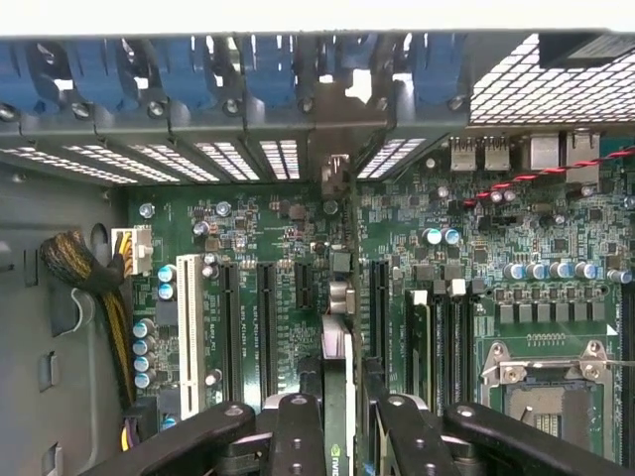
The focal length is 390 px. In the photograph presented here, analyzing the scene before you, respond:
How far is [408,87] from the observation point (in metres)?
0.10

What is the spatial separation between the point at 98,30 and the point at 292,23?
0.03 metres

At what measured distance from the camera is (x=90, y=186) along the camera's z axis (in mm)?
187

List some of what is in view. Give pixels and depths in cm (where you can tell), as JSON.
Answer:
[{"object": "blue retaining clips", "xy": [269, 70], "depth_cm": 9.3}, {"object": "gpu", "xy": [337, 397]}]

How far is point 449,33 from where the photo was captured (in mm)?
67

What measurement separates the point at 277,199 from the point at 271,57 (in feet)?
0.41

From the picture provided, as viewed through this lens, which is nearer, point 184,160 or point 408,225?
point 184,160

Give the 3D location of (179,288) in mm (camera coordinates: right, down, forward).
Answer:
(-70, 23, 200)

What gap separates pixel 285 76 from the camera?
95mm

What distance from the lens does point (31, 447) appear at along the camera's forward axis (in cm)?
14.6

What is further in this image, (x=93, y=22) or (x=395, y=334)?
(x=395, y=334)

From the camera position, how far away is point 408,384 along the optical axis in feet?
0.71

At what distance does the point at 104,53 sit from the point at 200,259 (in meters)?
0.13

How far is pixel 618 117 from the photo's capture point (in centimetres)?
17.1

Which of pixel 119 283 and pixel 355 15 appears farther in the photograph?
pixel 119 283

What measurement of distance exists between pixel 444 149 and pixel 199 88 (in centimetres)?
14.4

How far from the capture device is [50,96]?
0.321ft

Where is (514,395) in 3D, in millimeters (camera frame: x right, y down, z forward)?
(111, 85, 217)
